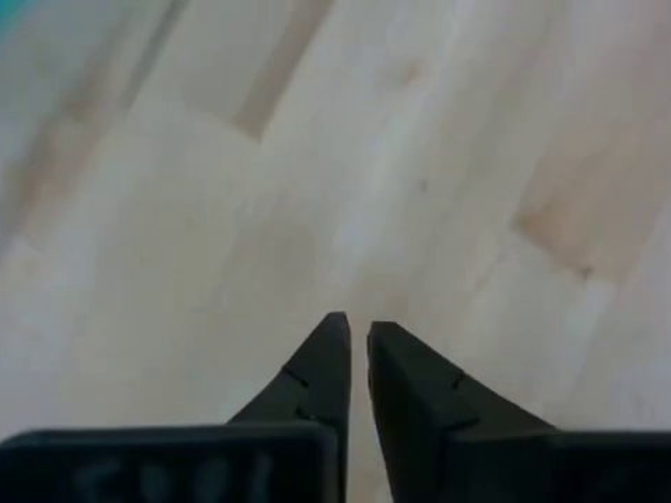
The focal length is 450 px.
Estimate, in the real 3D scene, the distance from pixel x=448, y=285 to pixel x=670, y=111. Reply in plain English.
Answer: About 4.0in apart.
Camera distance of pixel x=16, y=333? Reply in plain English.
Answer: 5.5in, roughly.
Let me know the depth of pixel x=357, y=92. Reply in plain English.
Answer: The camera is 6.0in from pixel x=357, y=92.
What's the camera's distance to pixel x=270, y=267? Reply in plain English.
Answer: It's 5.8in away.
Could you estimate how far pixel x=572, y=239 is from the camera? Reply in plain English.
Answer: About 6.1in from the camera.
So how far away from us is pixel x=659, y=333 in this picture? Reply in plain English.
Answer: 6.2in.
